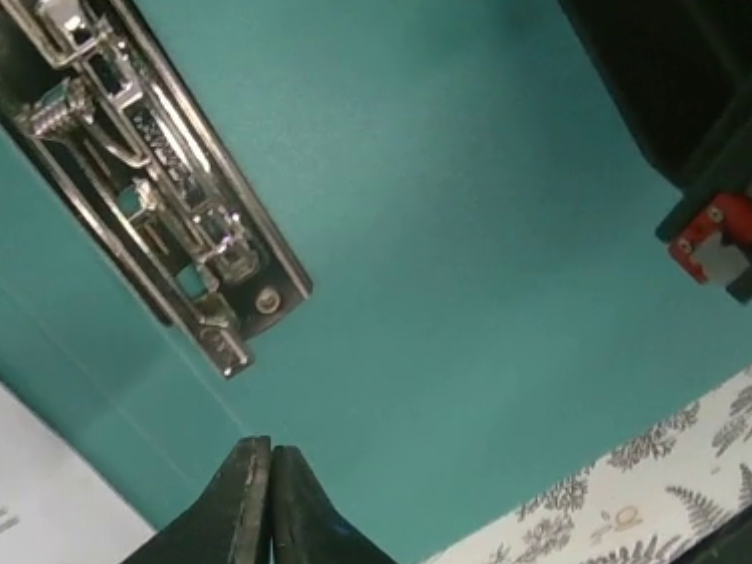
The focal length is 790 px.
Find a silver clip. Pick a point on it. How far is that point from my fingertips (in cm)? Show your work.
Where the fingertips would meet: at (269, 460), depth ≈ 14.9 cm
Silver clip: at (23, 7), depth ≈ 14.1 cm
Ahead = object depth − fingertip depth = 14.1 − 14.9 = -0.8 cm
Right of the fingertips ≈ -4.5 cm
Down from the fingertips ≈ -8.3 cm
Straight-line distance = √(ahead² + right² + down²) = √((-0.8)² + (-4.5)² + (-8.3)²) = 9.5 cm
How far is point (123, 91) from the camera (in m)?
0.15
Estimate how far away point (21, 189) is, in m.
0.16
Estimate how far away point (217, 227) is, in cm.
17.2
